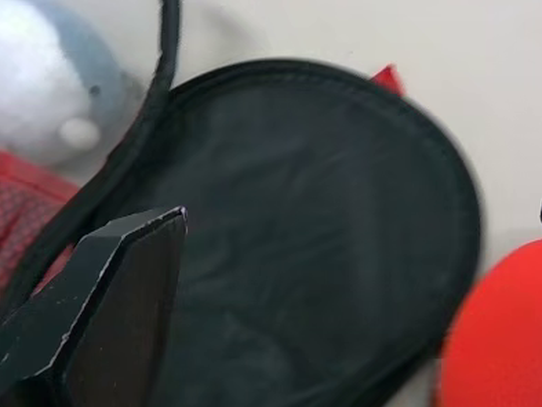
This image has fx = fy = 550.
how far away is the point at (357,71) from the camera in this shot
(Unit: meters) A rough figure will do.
In this image, the depth of the point at (357,71) is roughly 0.29 meters.
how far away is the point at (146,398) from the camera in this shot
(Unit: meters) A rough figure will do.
In this image, the depth of the point at (146,398) is roughly 0.08 meters.
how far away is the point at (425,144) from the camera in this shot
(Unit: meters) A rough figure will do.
In this image, the depth of the point at (425,144) is roughly 0.26 meters.
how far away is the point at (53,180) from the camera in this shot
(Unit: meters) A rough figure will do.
In this image, the depth of the point at (53,180) is roughly 0.22 meters.
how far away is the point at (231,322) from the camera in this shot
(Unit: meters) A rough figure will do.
In this image, the depth of the point at (231,322) is roughly 0.21 meters.
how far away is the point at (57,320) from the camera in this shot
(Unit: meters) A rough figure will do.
In this image, the depth of the point at (57,320) is roughly 0.06 meters.
